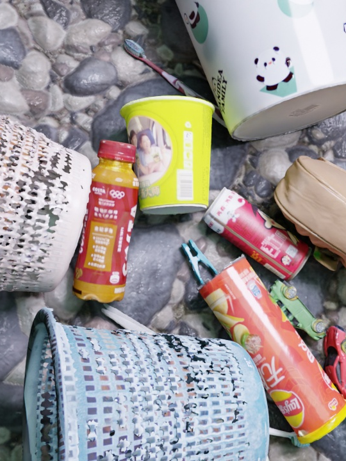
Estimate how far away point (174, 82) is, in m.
0.755
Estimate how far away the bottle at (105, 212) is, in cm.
65.2
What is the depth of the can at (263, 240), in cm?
72.3
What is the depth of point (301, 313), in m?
0.701
